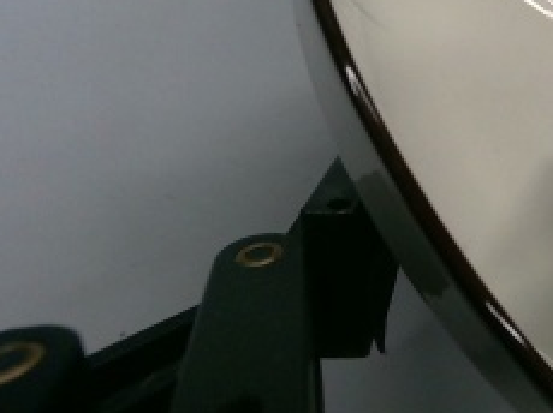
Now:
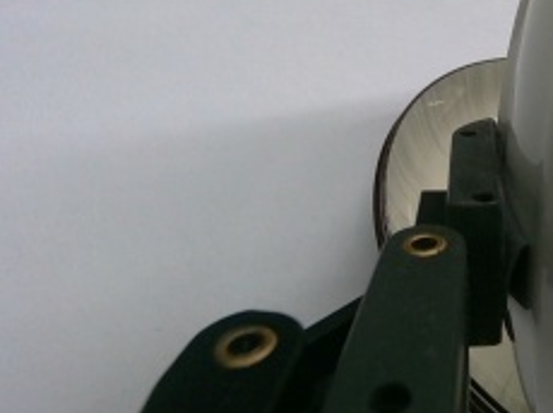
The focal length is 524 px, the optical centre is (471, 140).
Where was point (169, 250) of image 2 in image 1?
[182, 103]
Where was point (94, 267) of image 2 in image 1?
[95, 117]
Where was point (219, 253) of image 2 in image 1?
[241, 110]
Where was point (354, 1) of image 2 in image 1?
out of view
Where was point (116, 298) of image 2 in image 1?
[123, 155]
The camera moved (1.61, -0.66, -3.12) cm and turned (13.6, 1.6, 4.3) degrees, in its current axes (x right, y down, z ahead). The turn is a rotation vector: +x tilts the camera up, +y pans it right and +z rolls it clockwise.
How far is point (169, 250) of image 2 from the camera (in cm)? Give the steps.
Same point in image 1: (182, 103)
Lens distortion: small
Without the rotation = (182, 103) rotated by (-13.6, -1.6, -4.3) degrees = (160, 252)
Shift in x = 160 - 169 = -9 px, too small to triangulate
Depth: about 16.9 cm
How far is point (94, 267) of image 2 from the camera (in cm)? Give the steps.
Same point in image 1: (95, 117)
Lens distortion: small
Without the rotation = (95, 117) rotated by (-13.6, -1.6, -4.3) degrees = (67, 274)
Shift in x = 67 - 94 = -27 px
Pixels from centre = 67 - 471 = -404 px
Depth = (focal length * move right - pixels from centre * move ahead) / shift = (524 * 1.61 - (-404) * (-3.12)) / (-27) = (843.64 - 1260.48) / (-27) = -416.84 / (-27) = 15.4 cm
